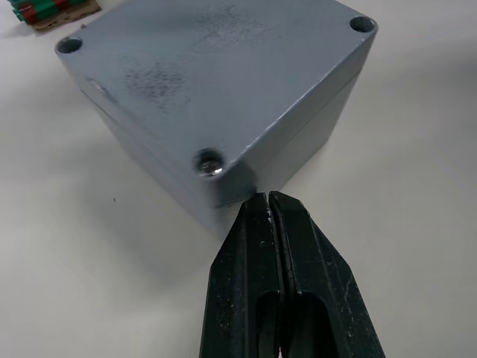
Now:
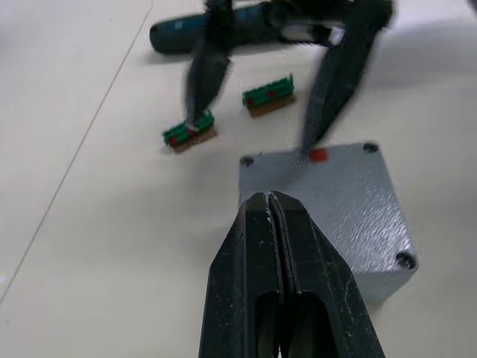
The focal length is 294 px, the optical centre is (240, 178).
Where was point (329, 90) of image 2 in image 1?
moved
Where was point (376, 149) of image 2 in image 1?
moved
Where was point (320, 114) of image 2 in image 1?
moved
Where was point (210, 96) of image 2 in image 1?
out of view
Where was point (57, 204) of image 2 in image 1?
out of view
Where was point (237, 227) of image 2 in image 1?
on the gripper
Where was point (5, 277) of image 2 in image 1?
out of view
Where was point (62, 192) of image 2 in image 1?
out of view
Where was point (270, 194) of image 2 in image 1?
on the gripper
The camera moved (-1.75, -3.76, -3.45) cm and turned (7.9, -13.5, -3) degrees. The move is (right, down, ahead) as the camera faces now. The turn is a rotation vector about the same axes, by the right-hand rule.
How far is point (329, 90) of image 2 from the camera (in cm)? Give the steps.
Match in image 1: it moved, so can't triangulate
Estimated depth: about 11.1 cm
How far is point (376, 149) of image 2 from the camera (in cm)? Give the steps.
Match in image 1: it moved, so can't triangulate
Estimated depth: about 15.0 cm
